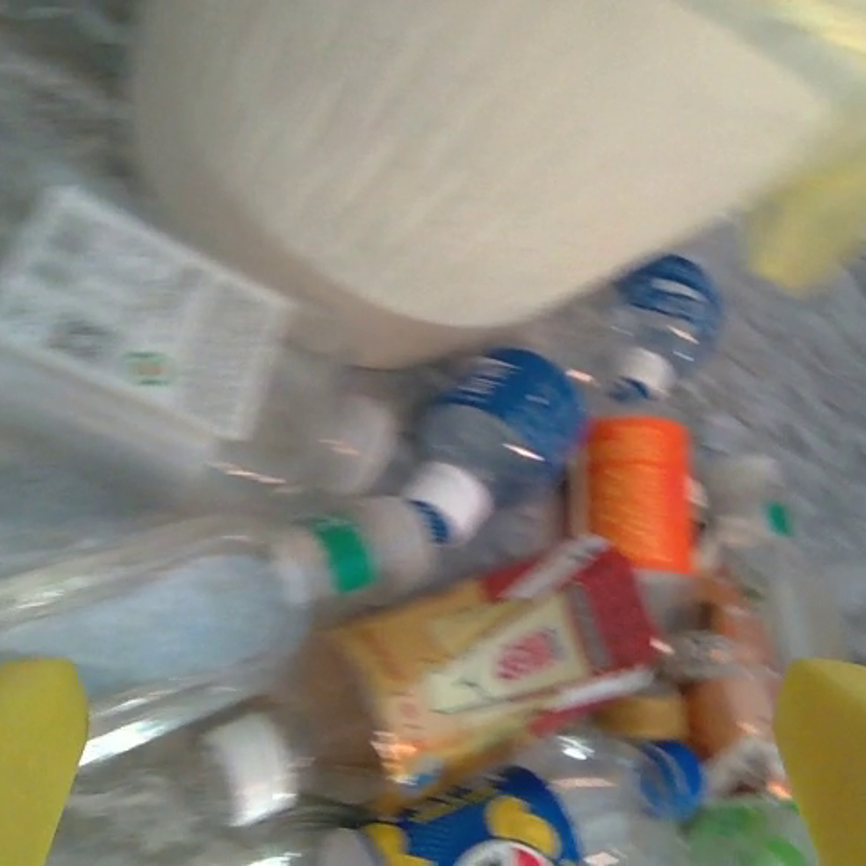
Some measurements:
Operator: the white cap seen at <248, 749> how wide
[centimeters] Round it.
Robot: 2 cm
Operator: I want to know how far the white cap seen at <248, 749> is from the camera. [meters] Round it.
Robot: 0.22 m
